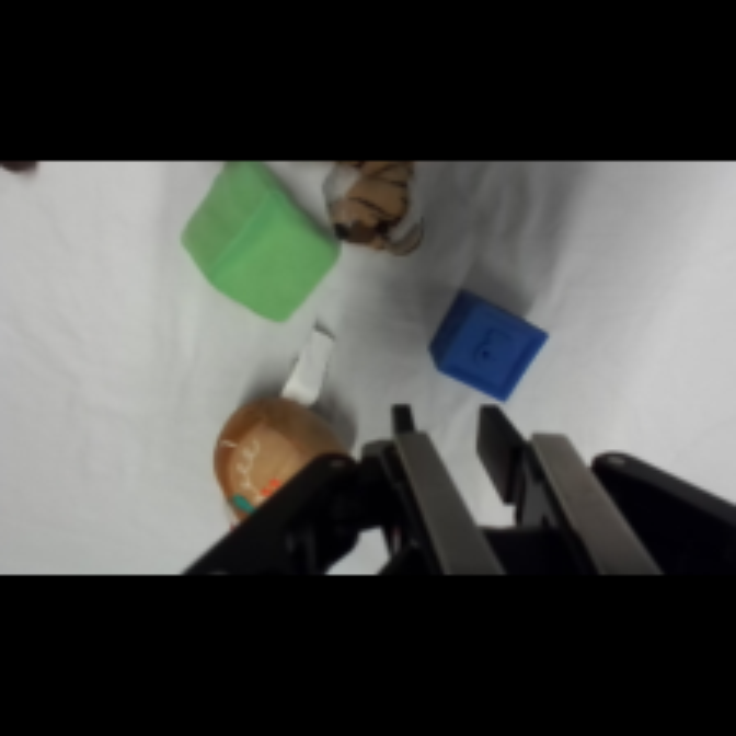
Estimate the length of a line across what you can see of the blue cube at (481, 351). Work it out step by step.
Real span: about 5.3 cm
Endpoints: (466, 382), (504, 309)
Apparent span = sqrt((504 - 466)^2 + (382 - 309)^2) = 82 px
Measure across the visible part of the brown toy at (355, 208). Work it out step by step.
Real span: about 5.8 cm
Endpoints: (323, 208), (415, 208)
Apparent span = 415 - 323 = 92 px
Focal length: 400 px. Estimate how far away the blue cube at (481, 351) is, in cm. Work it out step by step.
Depth = focal length * real span / apparent span = 400 * 5.3 / 82 = 25.9 cm
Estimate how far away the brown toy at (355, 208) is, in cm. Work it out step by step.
Depth = focal length * real span / apparent span = 400 * 5.8 / 92 = 25.2 cm
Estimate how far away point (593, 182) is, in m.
0.275
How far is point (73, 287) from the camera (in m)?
0.311
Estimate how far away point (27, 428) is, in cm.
35.2
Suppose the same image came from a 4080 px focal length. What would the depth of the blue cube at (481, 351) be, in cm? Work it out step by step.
Depth = focal length * real span / apparent span = 4080 * 5.3 / 82 = 263.7 cm
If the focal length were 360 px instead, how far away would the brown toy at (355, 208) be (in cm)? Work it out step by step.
Depth = focal length * real span / apparent span = 360 * 5.8 / 92 = 22.7 cm
